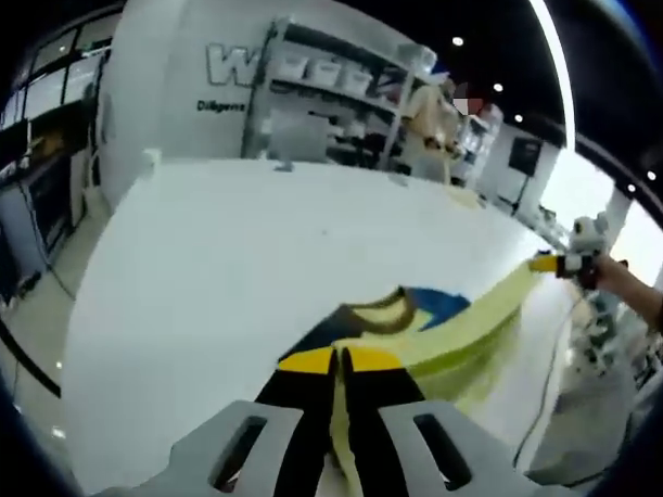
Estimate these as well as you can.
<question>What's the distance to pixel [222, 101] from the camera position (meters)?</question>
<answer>about 1.876 m</answer>
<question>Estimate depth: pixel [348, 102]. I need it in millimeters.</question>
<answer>about 2537 mm</answer>
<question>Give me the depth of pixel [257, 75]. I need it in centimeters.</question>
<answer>about 186.6 cm</answer>
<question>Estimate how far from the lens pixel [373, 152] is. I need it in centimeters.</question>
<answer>about 242.7 cm</answer>
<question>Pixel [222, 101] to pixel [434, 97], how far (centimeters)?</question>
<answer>about 203.7 cm</answer>
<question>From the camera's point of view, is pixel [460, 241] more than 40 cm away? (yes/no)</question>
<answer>yes</answer>
